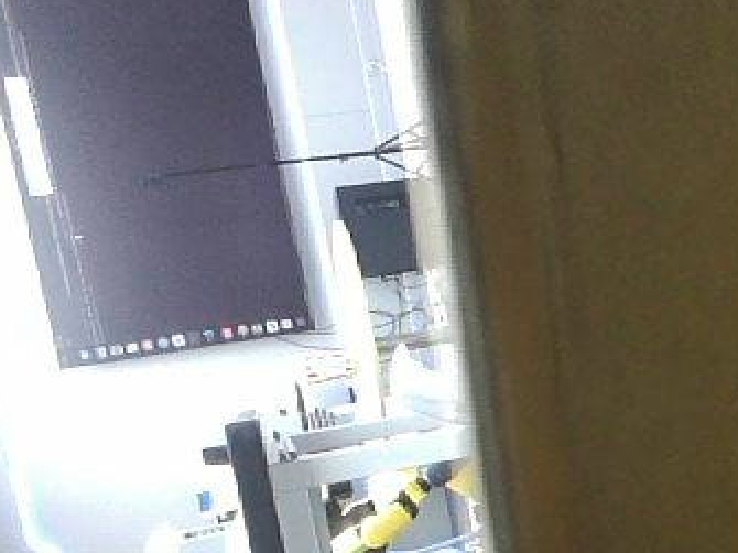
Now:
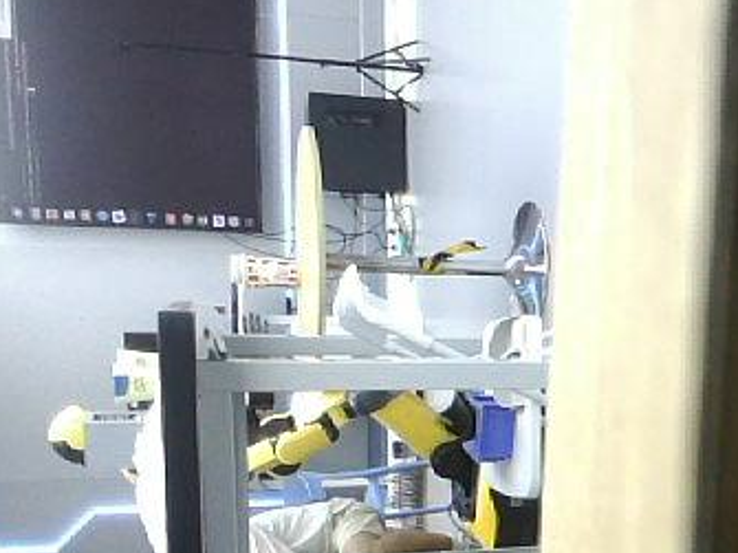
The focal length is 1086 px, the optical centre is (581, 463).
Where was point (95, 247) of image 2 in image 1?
[162, 374]
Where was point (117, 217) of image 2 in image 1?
[177, 341]
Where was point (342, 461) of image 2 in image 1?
[427, 535]
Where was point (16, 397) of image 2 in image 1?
[111, 530]
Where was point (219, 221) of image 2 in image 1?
[272, 326]
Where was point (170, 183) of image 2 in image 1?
[221, 300]
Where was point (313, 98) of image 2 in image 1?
[340, 192]
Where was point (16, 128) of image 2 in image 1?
[70, 277]
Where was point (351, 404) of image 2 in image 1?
[424, 478]
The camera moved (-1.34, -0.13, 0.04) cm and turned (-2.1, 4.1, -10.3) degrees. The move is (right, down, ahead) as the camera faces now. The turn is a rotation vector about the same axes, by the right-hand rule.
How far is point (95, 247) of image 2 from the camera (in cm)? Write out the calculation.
Match in image 1: (162, 374)
Lens distortion: small
Corrected for the turn = (162, 374) rotated by (2.1, -4.1, 10.3) degrees = (95, 247)
Disparity in x = 95 - 95 = 0 px, too small to triangulate
Depth by eye ~ 533.0 cm
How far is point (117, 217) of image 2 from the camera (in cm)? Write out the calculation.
Match in image 1: (177, 341)
Lens distortion: small
Corrected for the turn = (177, 341) rotated by (2.1, -4.1, 10.3) degrees = (117, 216)
Disparity in y = 216 - 217 = -1 px, too small to triangulate
Depth by eye ~ 531.7 cm
